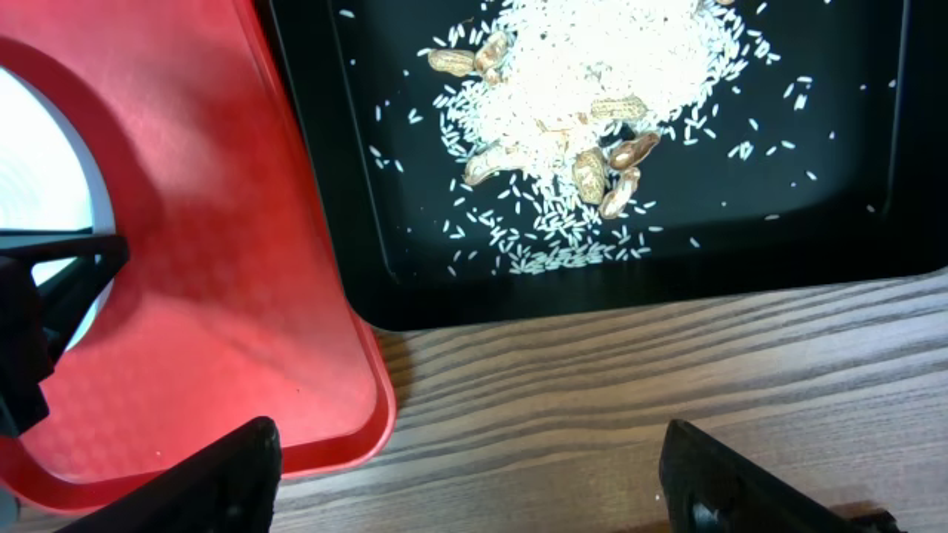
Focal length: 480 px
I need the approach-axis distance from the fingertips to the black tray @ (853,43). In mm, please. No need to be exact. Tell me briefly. Around 156 mm forward.
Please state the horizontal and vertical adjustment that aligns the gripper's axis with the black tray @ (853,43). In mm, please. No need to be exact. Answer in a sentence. The gripper should go 165 mm right and 73 mm up.
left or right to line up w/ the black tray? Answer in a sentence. I'm going with right.
